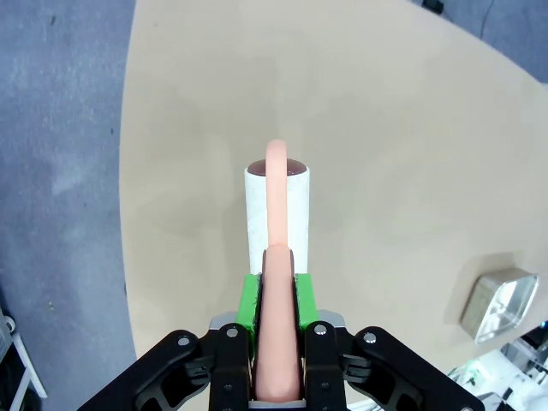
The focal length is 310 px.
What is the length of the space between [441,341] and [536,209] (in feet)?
1.068

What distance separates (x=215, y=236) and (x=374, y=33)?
274 mm

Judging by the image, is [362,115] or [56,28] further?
[56,28]

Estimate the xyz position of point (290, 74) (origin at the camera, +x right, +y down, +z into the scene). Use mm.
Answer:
(17, -130, 278)

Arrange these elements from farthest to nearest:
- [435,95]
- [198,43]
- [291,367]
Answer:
[435,95]
[198,43]
[291,367]

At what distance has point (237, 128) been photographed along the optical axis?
0.280 metres

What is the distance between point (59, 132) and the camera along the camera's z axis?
36.93 inches

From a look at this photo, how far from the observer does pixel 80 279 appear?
111.7 cm

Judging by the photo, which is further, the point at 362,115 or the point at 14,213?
the point at 14,213

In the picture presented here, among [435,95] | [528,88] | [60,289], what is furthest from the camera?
[60,289]

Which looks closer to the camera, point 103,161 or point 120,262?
point 103,161

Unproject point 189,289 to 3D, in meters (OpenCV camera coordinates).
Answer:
(-0.088, 0.084, 0.315)

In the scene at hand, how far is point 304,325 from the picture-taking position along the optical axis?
11.3 centimetres

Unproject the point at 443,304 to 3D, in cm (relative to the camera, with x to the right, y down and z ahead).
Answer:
(27.8, 15.3, 43.8)

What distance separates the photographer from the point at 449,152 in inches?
13.97

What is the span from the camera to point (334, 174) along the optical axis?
320 millimetres

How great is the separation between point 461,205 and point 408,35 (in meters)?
0.243

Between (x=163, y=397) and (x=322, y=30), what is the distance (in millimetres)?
316

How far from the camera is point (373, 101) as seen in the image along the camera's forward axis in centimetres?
30.7

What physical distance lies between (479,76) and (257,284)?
0.416 meters

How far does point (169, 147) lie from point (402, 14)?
295 mm

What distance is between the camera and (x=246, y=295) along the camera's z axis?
0.129 meters

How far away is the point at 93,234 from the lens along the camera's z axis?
3.556 ft
